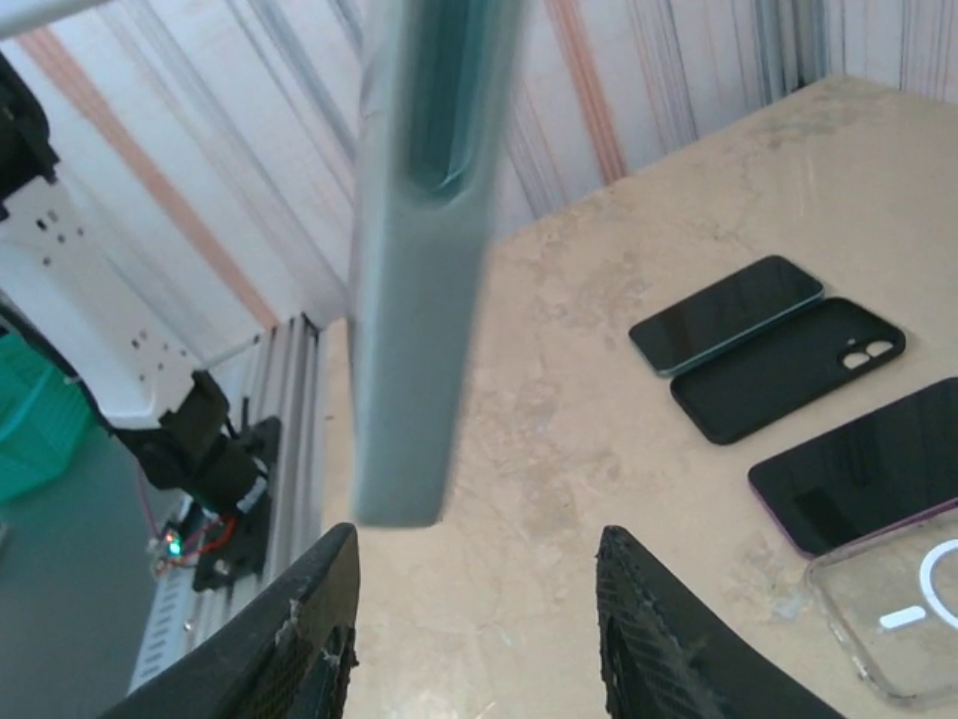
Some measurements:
Query: Give an estimate of the overall length of the teal-edged dark phone. Reply in plain English.
Result: Measured along its longest side, the teal-edged dark phone is about 147 mm.
Query: Quick check: how far is the black empty case at x=791, y=372 from the teal-edged dark phone at x=726, y=312? Reply in plain English.
Result: The distance separating the black empty case and the teal-edged dark phone is roughly 81 mm.
Query: What distance separates the black empty case from the camera? Reply in plain English.
Result: The black empty case lies at roughly 423 mm from the camera.
